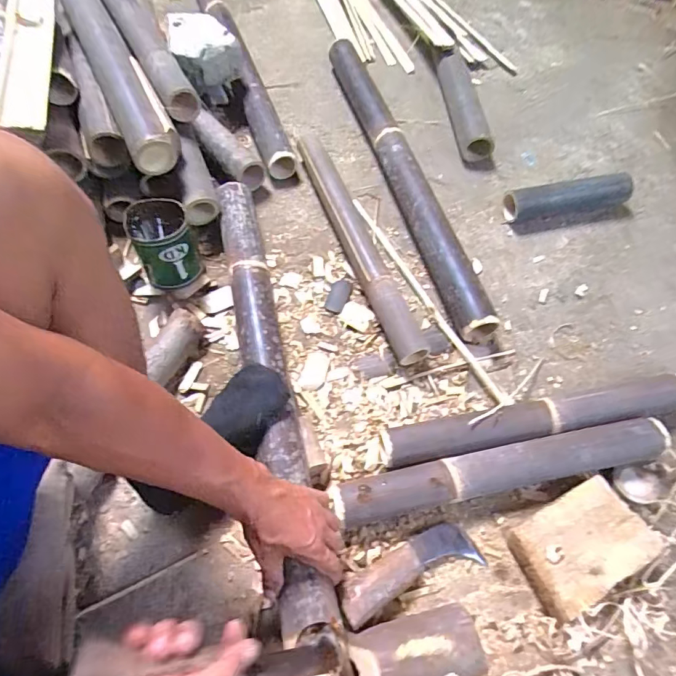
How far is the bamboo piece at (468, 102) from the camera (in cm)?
101.1
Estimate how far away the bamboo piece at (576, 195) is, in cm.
87.3
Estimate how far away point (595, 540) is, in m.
0.568
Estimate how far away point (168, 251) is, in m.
0.735
